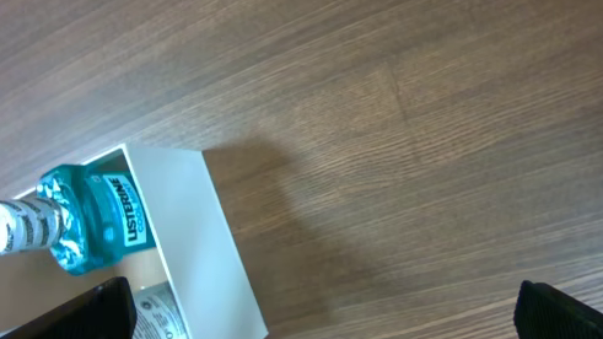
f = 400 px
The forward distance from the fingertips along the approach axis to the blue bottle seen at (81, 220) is 144 mm.
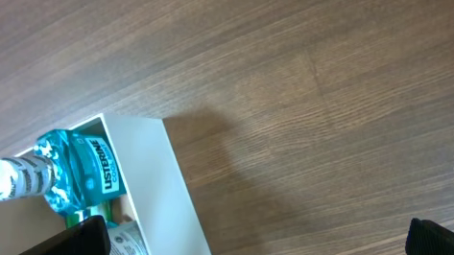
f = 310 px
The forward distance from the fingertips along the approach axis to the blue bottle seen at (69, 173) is 144 mm.
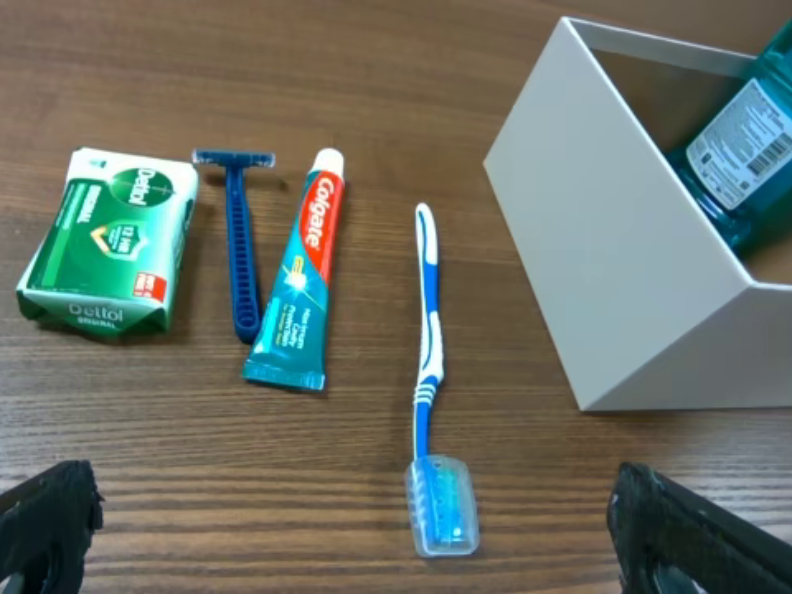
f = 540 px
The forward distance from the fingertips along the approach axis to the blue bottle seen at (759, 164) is 241 mm.
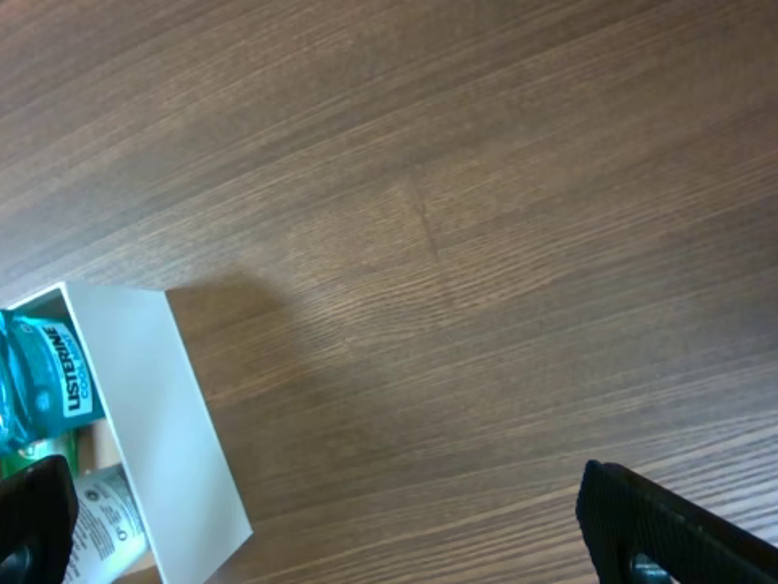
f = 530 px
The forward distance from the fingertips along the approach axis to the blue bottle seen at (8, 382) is 145 mm.
